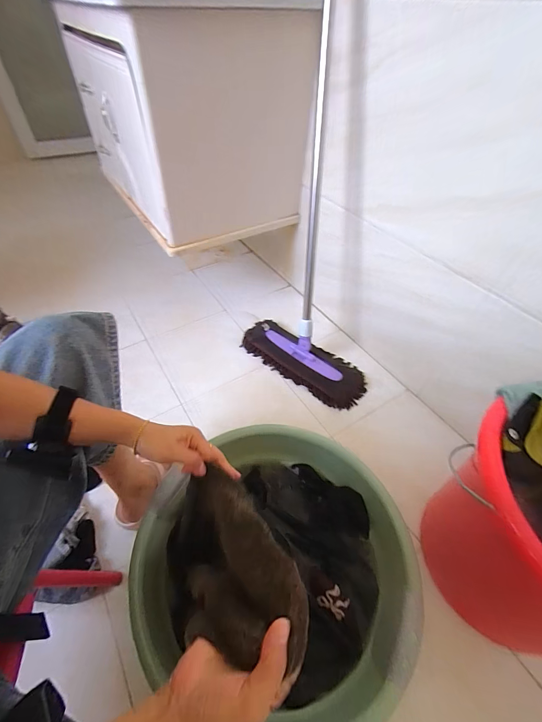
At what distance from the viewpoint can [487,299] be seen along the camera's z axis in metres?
0.713

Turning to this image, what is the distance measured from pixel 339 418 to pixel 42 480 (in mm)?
704

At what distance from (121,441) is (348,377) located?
2.377 feet

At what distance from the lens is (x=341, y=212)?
94.7cm

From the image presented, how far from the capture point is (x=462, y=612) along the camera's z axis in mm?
634

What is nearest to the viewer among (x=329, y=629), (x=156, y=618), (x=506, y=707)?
(x=156, y=618)

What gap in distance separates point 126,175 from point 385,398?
1.083 meters

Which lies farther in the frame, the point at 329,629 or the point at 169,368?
the point at 169,368

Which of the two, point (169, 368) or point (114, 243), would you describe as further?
point (114, 243)

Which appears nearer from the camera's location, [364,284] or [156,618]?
[156,618]

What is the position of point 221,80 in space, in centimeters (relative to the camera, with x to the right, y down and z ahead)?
(-14.0, -77.1, 86.2)

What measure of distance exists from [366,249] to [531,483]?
0.687 meters

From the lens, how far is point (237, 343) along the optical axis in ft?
3.538

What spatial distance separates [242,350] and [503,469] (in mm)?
749

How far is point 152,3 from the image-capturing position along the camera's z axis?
1.917ft

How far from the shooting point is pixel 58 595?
1.997 feet

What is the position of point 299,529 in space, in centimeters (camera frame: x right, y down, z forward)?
(5.3, 32.4, 62.3)

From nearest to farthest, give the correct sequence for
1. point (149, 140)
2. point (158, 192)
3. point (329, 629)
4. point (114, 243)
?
point (329, 629) < point (149, 140) < point (158, 192) < point (114, 243)

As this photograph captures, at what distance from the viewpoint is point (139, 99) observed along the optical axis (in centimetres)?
69.3

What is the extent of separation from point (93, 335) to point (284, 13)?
853 mm

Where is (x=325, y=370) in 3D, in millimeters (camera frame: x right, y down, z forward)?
(164, 27, 998)

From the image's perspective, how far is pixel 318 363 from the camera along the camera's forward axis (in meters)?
1.013

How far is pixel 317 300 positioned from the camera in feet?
3.848
